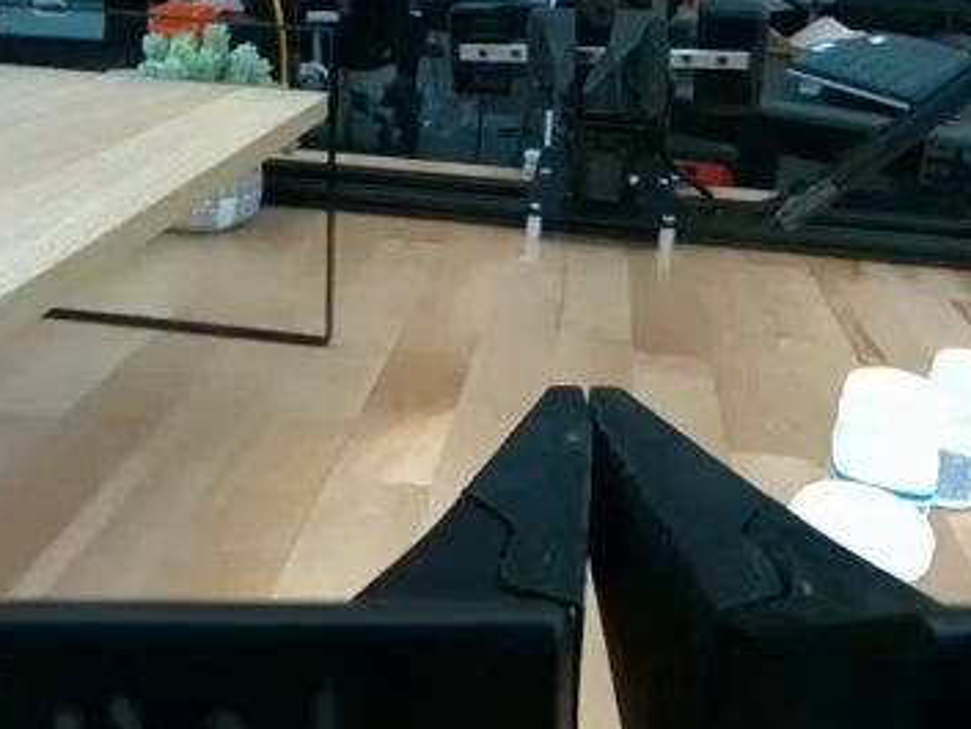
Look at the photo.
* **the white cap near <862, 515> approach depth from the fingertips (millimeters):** 161
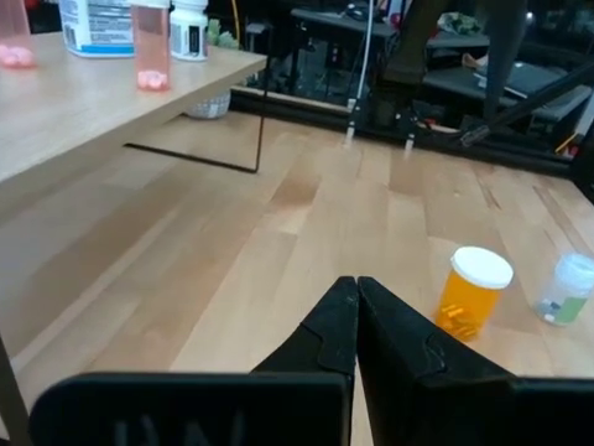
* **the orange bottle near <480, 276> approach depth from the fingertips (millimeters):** 180
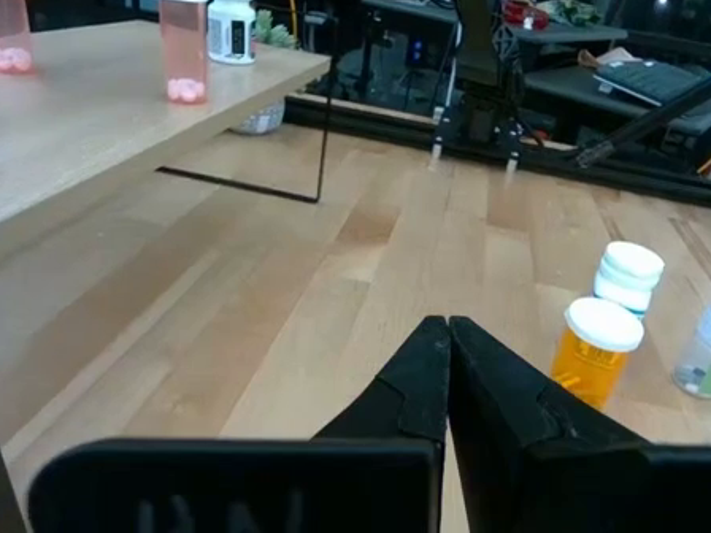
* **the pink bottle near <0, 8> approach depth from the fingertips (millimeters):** 225
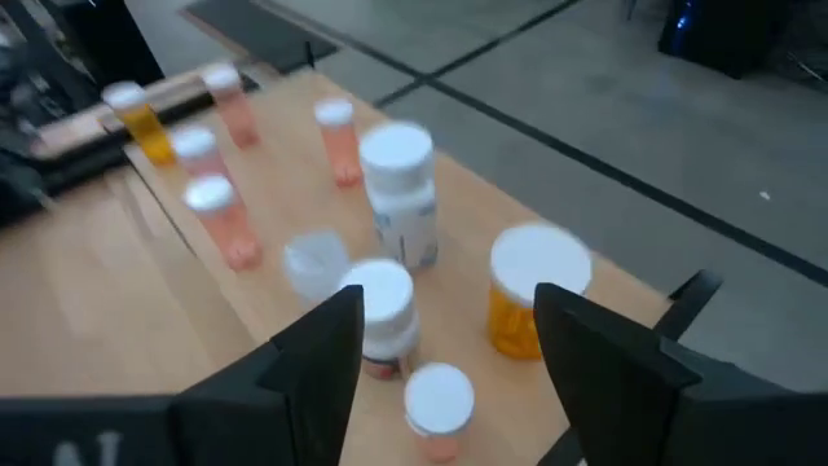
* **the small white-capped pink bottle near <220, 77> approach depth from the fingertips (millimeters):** 288
